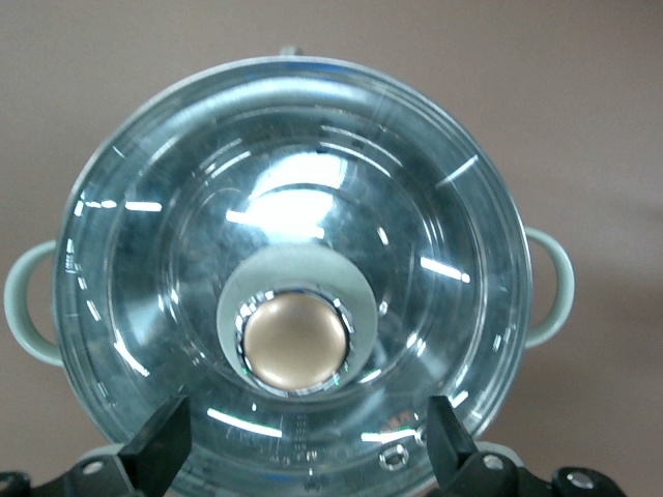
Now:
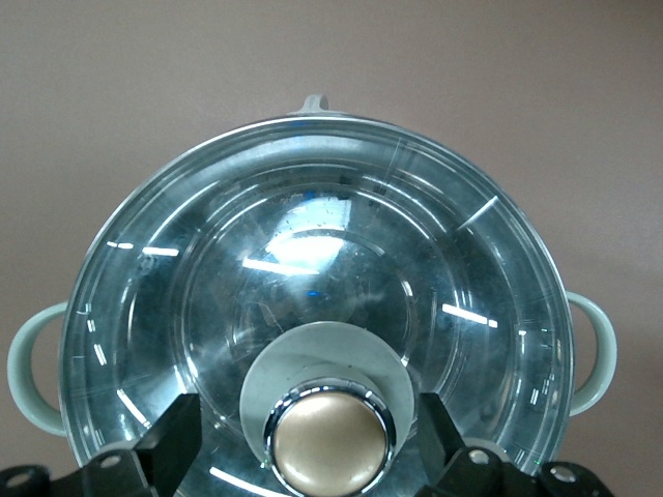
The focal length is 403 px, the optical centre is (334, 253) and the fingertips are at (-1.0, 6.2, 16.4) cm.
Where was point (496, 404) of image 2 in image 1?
[462, 347]
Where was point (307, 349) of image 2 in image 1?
[278, 267]
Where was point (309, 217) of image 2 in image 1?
[290, 172]
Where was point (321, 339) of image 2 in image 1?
[293, 257]
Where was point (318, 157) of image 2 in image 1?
[295, 102]
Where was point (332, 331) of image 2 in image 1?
[304, 251]
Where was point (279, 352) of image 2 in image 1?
[252, 271]
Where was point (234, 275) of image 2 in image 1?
[217, 227]
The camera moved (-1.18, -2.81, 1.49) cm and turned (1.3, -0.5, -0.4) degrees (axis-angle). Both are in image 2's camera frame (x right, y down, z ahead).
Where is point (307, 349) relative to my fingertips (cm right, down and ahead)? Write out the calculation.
Match in image 1: (278, 267)
Lens distortion: small
With the camera's turn undone = (278, 267) rotated by (-1.3, 0.5, 0.4) degrees = (281, 276)
Disparity in y = 276 - 349 = -73 px
Pixels from centre = 276 - 253 = 23 px
Depth = (focal length * move down - pixels from centre * move ahead) / disparity = (403 * (-2.81) - 23 * 1.49) / (-73) = (-1132.43 - 34.27) / (-73) = -1166.7 / (-73) = 16.0 cm
Right of the camera = (x - centre x) * depth / focal length = (307 - 334) * 16.0 / 403 = -1.1 cm
Down from the camera = (y - centre y) * depth / focal length = (349 - 253) * 16.0 / 403 = 3.8 cm
Offset = (right, down, depth) - fingertips = (-1.1, 3.8, 16.0) - (-1.0, 6.2, 16.4) = (-0.1, -2.4, -0.4) cm
Between the fingers? no
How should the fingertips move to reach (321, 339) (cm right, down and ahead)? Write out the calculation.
Match in image 1: (293, 257)
Lens distortion: small
With the camera's turn undone = (293, 257) rotated by (-1.3, 0.5, 0.4) degrees = (296, 266)
Disparity in y = 266 - 339 = -73 px
Pixels from centre = 266 - 253 = 13 px
Depth = (focal length * move down - pixels from centre * move ahead) / disparity = (403 * (-2.81) - 13 * 1.49) / (-73) = (-1132.43 - 19.37) / (-73) = -1151.8 / (-73) = 15.8 cm
Right of the camera = (x - centre x) * depth / focal length = (321 - 334) * 15.8 / 403 = -0.5 cm
Down from the camera = (y - centre y) * depth / focal length = (339 - 253) * 15.8 / 403 = 3.4 cm
Offset = (right, down, depth) - fingertips = (-0.5, 3.4, 15.8) - (-1.0, 6.2, 16.4) = (0.5, -2.8, -0.6) cm
Between the fingers? no
